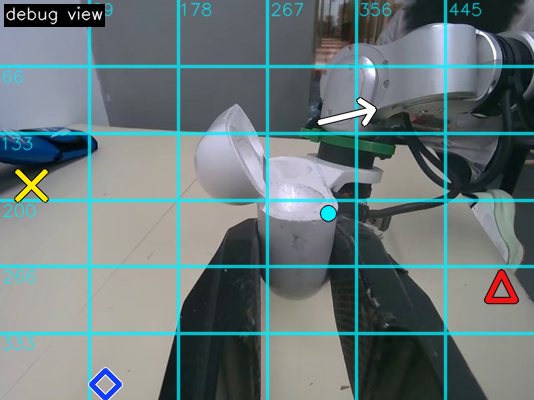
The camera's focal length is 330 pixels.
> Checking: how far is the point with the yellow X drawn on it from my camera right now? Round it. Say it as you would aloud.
Forty-eight centimetres.
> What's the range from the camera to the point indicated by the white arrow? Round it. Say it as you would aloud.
Twenty-three centimetres.
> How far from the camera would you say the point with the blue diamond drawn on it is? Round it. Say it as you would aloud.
Twenty-two centimetres.
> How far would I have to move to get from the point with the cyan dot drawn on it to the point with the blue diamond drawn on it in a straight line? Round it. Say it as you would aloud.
Twenty-three centimetres.
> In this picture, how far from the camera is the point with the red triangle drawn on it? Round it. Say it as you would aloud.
Thirty centimetres.
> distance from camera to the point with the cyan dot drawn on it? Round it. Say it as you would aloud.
Eight centimetres.
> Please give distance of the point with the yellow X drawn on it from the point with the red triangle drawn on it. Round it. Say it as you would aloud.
Sixty centimetres.
